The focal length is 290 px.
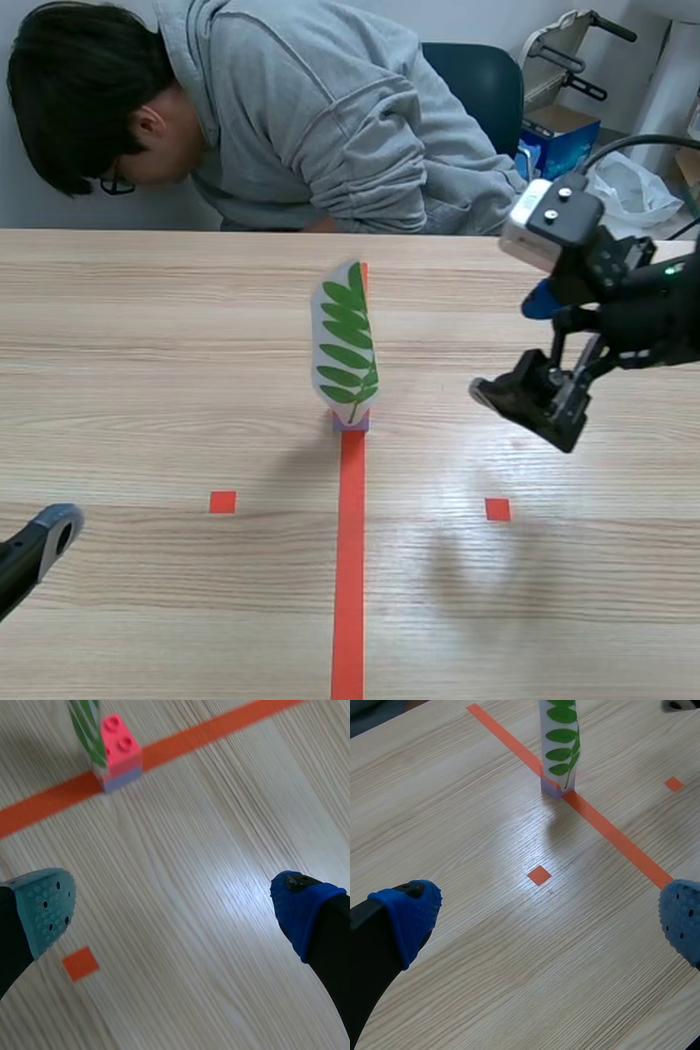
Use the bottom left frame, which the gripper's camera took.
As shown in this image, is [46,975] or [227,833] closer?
[46,975]

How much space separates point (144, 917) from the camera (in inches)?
8.76

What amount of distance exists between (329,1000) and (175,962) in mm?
136

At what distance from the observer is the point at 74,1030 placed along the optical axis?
0.20 meters

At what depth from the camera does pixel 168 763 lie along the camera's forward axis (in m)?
0.24

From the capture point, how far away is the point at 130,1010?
0.21m

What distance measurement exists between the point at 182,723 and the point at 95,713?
110mm

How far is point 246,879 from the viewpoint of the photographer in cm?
23.7

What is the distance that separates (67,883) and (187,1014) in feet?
0.49

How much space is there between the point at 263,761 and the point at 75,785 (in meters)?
0.17

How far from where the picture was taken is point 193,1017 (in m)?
0.21

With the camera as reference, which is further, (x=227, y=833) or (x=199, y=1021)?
(x=227, y=833)

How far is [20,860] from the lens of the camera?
0.22m

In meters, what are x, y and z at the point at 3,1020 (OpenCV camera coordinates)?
(-0.116, 0.098, 0.201)

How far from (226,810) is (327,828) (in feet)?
0.33

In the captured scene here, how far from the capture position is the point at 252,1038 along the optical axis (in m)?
0.22

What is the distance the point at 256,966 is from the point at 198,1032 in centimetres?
6.7

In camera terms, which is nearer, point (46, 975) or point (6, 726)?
point (46, 975)

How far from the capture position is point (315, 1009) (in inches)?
8.92

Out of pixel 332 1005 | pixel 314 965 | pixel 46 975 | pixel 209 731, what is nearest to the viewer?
pixel 314 965

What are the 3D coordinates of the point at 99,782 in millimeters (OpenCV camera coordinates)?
(-59, -73, 228)

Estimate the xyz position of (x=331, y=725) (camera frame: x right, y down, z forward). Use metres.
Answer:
(0.158, -0.152, 0.272)

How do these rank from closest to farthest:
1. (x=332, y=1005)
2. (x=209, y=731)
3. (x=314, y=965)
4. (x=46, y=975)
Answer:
1. (x=314, y=965)
2. (x=46, y=975)
3. (x=332, y=1005)
4. (x=209, y=731)
